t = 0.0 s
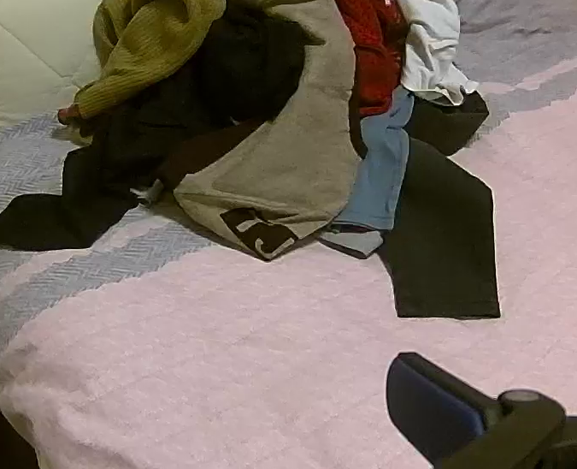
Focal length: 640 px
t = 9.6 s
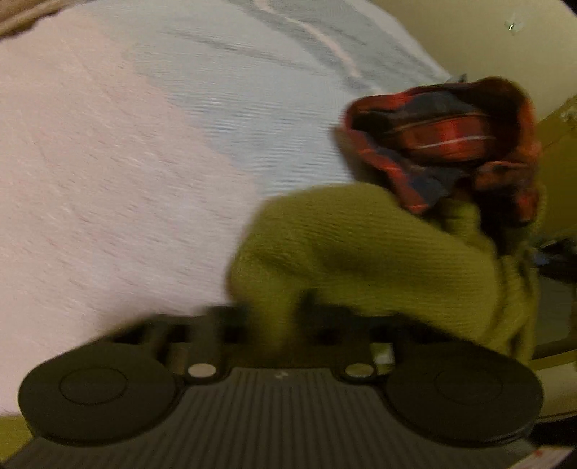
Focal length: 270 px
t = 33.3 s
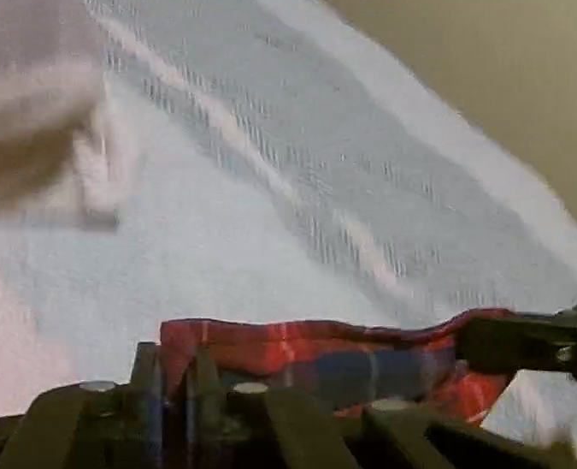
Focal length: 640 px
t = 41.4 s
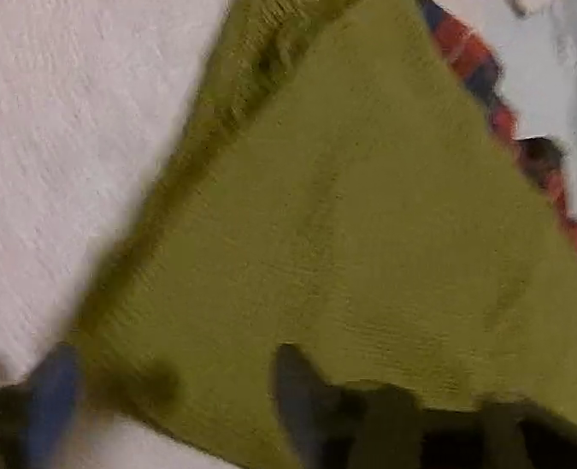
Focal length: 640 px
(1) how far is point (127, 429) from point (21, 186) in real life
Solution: 8.5 centimeters.
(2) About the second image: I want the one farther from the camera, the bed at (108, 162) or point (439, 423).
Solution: The bed at (108, 162).
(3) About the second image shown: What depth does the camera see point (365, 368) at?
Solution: 6.4 centimeters.
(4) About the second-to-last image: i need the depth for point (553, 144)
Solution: 157.9 centimeters.
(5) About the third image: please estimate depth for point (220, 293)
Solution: 32.5 centimeters.
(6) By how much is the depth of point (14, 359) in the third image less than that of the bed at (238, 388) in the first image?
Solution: 38.8 centimeters.
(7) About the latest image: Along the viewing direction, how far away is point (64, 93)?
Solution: 20.3 centimeters.
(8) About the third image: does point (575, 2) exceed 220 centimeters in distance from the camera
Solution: No.
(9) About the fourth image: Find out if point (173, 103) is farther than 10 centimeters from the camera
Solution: Yes.
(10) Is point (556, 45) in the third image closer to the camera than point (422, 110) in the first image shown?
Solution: No.
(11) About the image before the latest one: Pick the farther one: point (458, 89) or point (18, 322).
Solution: Point (458, 89).
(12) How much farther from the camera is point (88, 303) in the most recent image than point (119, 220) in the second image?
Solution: 8.0 centimeters.
